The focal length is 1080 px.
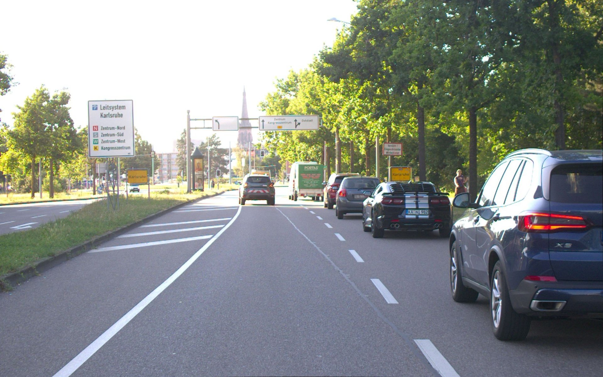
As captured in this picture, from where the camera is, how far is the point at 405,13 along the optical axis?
36.7 metres

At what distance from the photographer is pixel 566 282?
839cm

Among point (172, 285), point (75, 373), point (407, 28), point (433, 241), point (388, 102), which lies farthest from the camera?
point (388, 102)

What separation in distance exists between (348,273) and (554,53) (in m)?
13.0

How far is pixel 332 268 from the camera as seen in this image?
682 inches

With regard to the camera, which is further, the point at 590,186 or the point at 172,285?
the point at 172,285

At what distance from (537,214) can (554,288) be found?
72cm

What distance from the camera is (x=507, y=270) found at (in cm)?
956

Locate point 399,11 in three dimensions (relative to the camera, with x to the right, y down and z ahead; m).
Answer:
(4.01, -6.88, 42.95)

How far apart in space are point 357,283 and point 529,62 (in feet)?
59.7

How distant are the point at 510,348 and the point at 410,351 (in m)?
0.97

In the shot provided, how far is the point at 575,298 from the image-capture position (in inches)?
328

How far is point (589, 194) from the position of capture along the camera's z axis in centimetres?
842

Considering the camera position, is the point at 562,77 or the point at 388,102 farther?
the point at 388,102

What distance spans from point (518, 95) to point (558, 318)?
84.0 ft

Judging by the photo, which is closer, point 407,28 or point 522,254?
point 522,254

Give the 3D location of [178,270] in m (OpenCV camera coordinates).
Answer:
(-1.87, 1.33, 16.63)

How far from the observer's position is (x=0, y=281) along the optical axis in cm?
1308

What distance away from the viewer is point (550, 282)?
8430mm

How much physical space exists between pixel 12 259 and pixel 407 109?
3775 cm

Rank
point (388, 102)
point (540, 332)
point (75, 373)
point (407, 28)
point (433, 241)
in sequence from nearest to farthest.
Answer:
point (75, 373) → point (540, 332) → point (433, 241) → point (407, 28) → point (388, 102)

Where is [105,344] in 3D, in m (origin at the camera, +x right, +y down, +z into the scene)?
(-1.72, 1.41, 9.56)

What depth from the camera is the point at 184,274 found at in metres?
16.0
